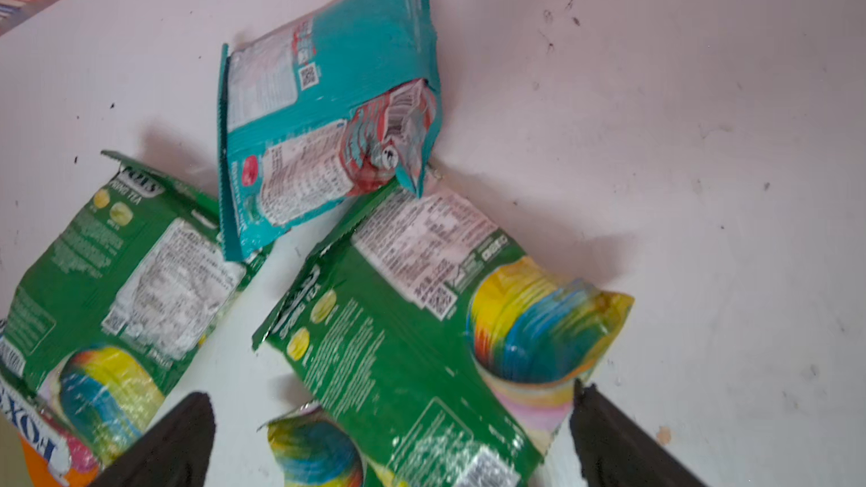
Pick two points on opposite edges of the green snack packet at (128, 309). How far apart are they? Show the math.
Real span ~ 11.9 cm
Opposite edges: (45, 252), (193, 355)
Span in the image = sqrt((193 - 45)**2 + (355 - 252)**2) = 180 px
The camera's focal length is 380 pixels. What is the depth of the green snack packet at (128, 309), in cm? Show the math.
Depth = focal length * real span / span in the image = 380 * 11.9 / 180 = 25.1 cm
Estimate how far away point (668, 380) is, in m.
0.18
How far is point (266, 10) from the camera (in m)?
0.28
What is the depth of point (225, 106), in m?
0.25
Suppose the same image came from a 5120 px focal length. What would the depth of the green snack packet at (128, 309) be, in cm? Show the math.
Depth = focal length * real span / span in the image = 5120 * 11.9 / 180 = 338.5 cm
